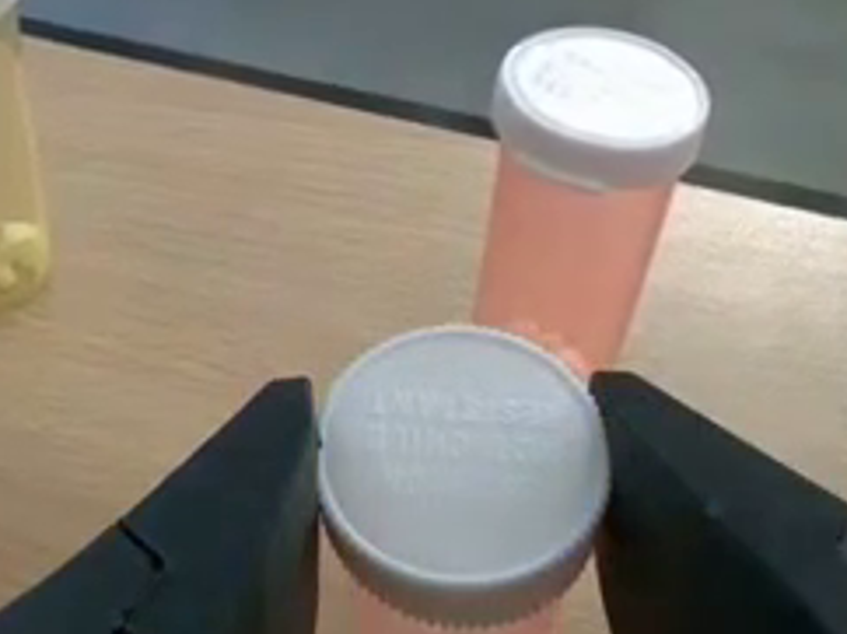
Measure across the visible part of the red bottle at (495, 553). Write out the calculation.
Actual size: about 2.0 cm
Endpoints: (341, 553), (589, 553)
Apparent size = 589 - 341 = 248 px
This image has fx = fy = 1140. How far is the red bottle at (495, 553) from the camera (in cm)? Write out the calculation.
Distance = focal length * actual size / apparent size = 1140 * 2.0 / 248 = 9.2 cm
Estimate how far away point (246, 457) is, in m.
0.087
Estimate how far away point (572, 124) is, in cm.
13.6
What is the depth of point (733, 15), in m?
2.139
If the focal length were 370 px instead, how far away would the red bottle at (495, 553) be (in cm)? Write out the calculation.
Distance = focal length * actual size / apparent size = 370 * 2.0 / 248 = 3.0 cm
